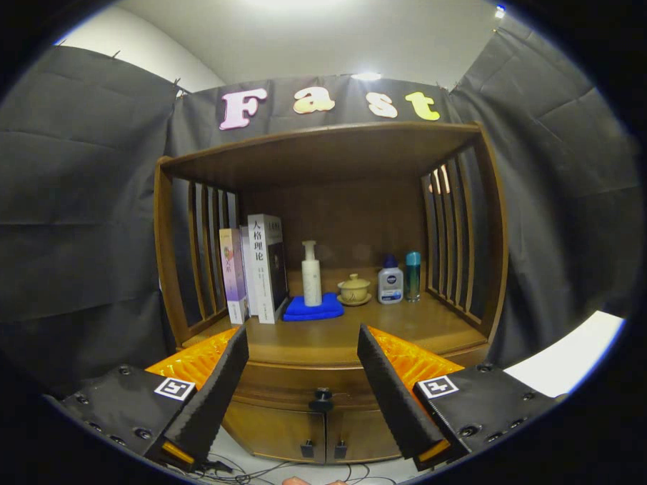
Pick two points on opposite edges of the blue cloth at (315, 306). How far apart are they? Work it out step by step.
True span ≈ 12.3 cm
Edges: (285, 310), (341, 304)
Span in pixels = √((341 − 285)² + (310 − 304)²) = 56 px
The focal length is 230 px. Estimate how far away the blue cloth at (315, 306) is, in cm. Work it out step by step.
Distance from the camera = focal length × true span ÷ span in pixels = 230 × 12.3 ÷ 56 = 50.5 cm
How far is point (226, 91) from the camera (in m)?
1.00
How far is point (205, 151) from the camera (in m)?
0.32
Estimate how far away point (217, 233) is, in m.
0.51
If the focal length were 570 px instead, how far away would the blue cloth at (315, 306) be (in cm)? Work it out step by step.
Distance from the camera = focal length × true span ÷ span in pixels = 570 × 12.3 ÷ 56 = 125.2 cm
